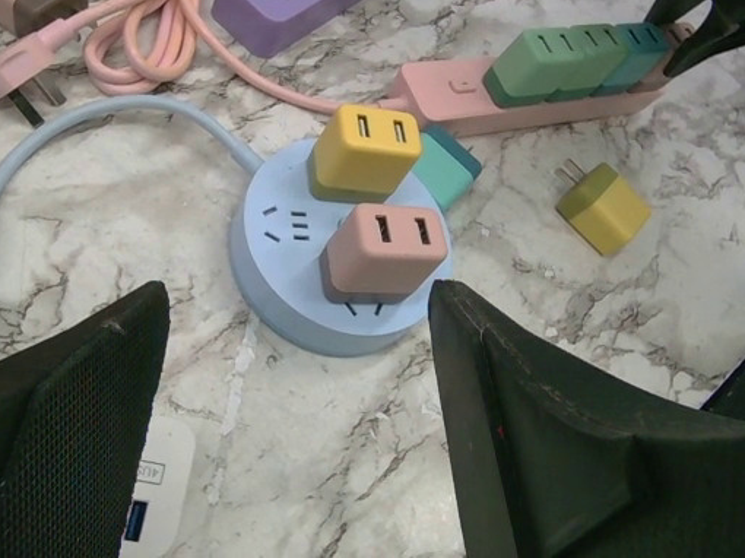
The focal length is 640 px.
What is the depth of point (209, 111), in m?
0.349
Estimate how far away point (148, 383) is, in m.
0.131
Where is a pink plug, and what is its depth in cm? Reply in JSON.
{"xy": [381, 251], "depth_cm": 25.0}
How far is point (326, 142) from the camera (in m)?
0.288
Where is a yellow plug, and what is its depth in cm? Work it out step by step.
Position in the image: (367, 149)
Opposite edges: (313, 149), (416, 160)
Span in pixels = √((416 − 313)² + (160 − 149)²) = 104 px
Real span ≈ 4.7 cm
Depth = focal length × real span ÷ span in pixels = 640 × 4.7 ÷ 104 = 28.9 cm
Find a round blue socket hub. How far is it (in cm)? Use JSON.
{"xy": [275, 230], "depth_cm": 29.2}
